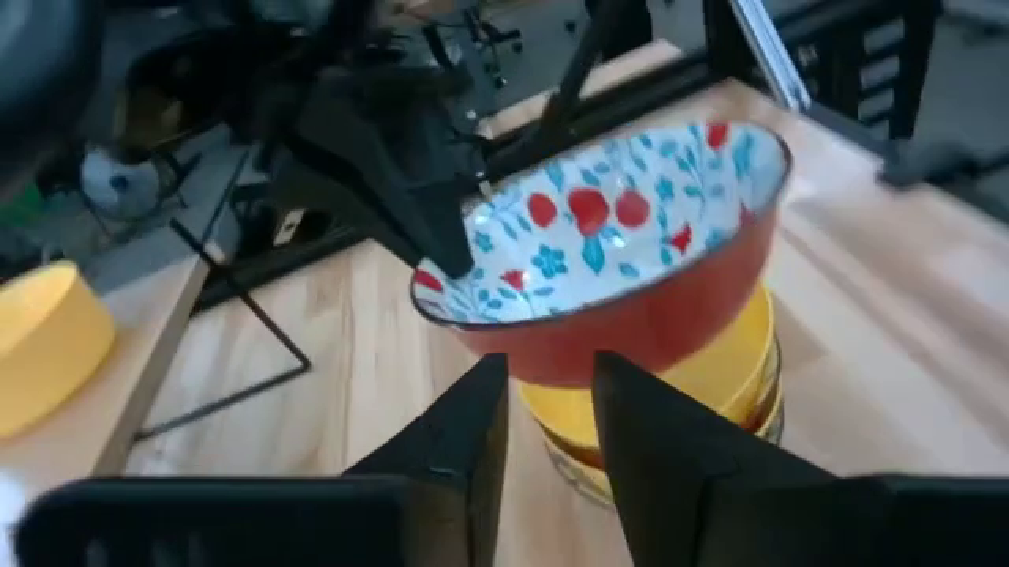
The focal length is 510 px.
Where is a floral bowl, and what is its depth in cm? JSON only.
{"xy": [621, 237], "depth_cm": 20.7}
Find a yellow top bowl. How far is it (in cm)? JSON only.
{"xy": [57, 329], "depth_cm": 28.5}
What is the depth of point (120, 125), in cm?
16.1
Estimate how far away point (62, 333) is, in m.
0.287
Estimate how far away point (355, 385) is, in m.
0.441
